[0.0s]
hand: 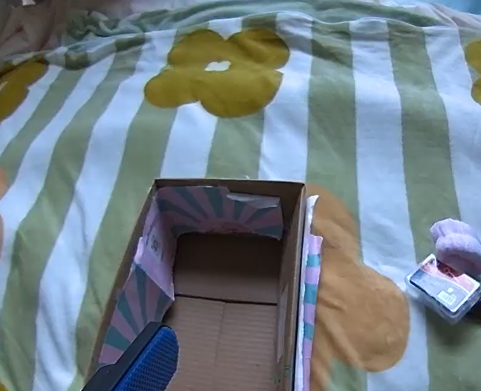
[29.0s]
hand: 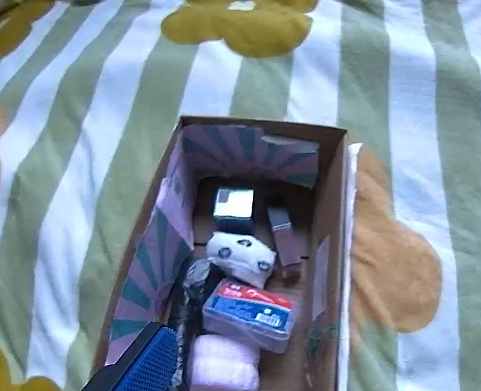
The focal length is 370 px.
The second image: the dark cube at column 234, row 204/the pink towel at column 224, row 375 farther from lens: The dark cube.
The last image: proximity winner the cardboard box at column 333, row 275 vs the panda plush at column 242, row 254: The cardboard box.
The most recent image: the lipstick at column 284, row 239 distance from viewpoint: 37 centimetres.
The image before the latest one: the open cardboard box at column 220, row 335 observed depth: 39 centimetres.
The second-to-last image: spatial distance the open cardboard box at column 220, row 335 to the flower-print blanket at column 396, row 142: 35 centimetres.
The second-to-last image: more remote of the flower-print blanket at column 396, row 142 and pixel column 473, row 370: The flower-print blanket at column 396, row 142.
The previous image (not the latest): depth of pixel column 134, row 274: 35 centimetres.
